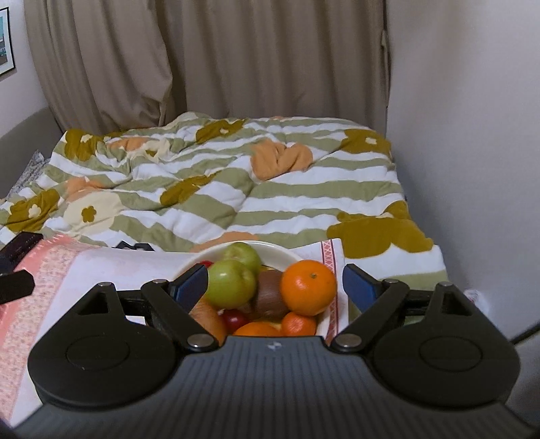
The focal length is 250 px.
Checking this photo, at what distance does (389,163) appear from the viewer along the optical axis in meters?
0.789

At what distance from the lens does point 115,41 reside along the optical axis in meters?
0.932

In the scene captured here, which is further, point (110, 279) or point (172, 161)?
point (172, 161)

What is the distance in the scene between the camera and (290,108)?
128.9 cm

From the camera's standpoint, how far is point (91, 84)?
41.69 inches

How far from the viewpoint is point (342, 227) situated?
534 millimetres

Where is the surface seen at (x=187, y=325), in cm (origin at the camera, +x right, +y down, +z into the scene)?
(-2.5, 3.4, 6.4)

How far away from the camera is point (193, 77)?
1.169 m

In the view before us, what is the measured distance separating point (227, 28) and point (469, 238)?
4.378 feet

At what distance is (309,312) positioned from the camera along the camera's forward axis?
234mm

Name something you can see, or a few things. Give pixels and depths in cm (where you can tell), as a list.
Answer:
- bowl (270,248): 32.2 cm
- white plastic bag (474,299)
- big orange (308,287): 23.3 cm

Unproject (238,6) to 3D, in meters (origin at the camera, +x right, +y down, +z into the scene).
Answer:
(-0.171, -0.986, 0.920)

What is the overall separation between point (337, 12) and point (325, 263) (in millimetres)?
1186

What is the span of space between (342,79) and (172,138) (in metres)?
0.908

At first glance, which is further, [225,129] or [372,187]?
[225,129]

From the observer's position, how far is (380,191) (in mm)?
692

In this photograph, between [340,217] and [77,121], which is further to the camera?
[77,121]

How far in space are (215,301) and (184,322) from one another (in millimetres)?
187
